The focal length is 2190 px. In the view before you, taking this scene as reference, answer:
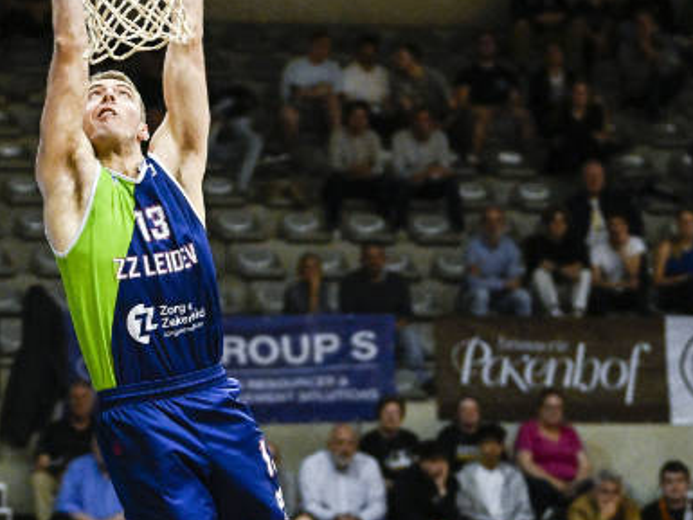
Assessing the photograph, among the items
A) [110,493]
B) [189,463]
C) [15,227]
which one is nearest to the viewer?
[189,463]

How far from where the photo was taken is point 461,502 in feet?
50.1

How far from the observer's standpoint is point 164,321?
6840 mm

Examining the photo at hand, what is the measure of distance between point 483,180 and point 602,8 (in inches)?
108

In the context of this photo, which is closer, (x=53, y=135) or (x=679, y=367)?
(x=53, y=135)

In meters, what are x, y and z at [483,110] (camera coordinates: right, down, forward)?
(1.25, -1.37, 20.22)

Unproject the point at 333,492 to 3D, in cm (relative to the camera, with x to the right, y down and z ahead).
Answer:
(-9, 160, 1506)

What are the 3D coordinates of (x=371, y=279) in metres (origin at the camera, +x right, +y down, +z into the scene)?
(0.20, 0.15, 17.06)

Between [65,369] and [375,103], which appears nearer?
[65,369]

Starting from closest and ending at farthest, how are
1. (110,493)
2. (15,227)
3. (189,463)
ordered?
1. (189,463)
2. (110,493)
3. (15,227)

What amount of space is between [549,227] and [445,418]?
7.29 feet

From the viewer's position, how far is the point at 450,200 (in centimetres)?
1879

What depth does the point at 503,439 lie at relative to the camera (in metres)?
15.6

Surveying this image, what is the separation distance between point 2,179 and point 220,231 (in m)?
2.14

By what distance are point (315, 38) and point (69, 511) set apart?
6663 mm

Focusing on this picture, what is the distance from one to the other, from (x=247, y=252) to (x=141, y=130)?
429 inches

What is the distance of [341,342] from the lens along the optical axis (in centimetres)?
1629

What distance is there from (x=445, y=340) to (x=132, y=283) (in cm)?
989

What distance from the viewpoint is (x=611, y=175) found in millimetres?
19668

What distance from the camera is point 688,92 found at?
21695 millimetres

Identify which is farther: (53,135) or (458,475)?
(458,475)

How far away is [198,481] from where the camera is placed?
22.2ft

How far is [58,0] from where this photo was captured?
22.4 feet
